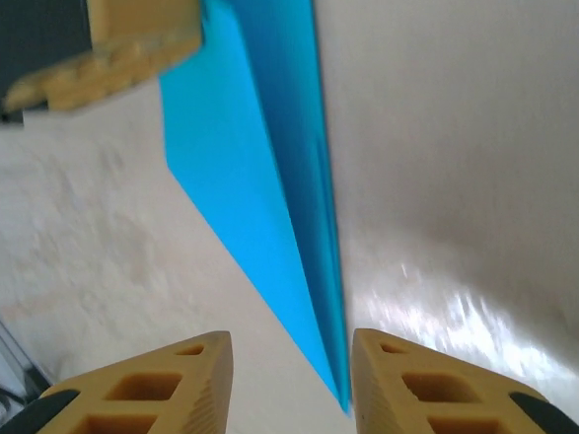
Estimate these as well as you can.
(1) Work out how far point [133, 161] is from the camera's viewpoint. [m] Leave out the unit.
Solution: 0.218
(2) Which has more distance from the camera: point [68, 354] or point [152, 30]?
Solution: point [68, 354]
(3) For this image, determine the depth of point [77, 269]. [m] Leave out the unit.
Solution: 0.307
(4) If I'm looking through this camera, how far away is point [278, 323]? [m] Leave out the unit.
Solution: 0.162
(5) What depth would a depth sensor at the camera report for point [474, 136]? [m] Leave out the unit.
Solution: 0.099
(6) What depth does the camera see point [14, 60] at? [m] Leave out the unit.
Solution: 0.096
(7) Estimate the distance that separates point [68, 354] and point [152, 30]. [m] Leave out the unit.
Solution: 0.351
